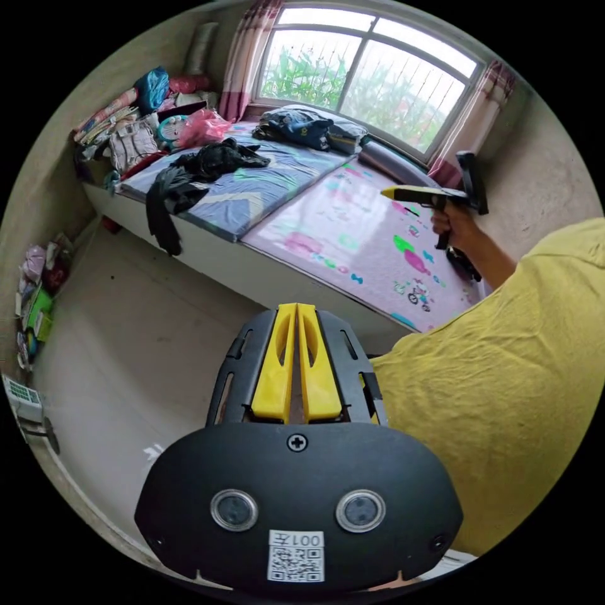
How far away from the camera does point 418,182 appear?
1.32 m

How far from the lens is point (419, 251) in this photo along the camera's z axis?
784 mm

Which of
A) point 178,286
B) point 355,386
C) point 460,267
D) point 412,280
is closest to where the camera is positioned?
point 355,386

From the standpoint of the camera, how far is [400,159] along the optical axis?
126.6 cm

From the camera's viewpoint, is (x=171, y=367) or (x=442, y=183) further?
(x=442, y=183)

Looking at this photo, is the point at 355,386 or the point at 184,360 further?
the point at 184,360

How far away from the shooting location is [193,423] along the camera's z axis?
0.86 meters

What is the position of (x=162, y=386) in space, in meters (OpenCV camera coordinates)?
(-0.963, 0.539, 0.896)

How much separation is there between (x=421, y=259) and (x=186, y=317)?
1548 mm

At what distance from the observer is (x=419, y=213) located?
108.2 centimetres

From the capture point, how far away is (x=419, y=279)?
0.67 metres

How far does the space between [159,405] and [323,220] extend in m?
1.47

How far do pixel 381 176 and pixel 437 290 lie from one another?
130.0cm

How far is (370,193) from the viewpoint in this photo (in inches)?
38.49

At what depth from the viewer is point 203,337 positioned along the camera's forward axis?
1.12 meters

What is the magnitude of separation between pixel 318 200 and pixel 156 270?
1.50 meters

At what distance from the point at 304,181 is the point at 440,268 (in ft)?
2.84

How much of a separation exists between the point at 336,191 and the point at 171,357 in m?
1.49

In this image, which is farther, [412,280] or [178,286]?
[178,286]

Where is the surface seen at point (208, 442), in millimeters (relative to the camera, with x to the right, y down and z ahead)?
(-32, 45, 43)

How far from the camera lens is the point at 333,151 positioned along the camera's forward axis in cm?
125.6

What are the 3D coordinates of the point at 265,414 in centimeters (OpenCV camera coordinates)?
(-1.6, 4.2, 6.1)

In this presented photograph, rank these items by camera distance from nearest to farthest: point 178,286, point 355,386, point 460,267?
point 355,386 → point 460,267 → point 178,286
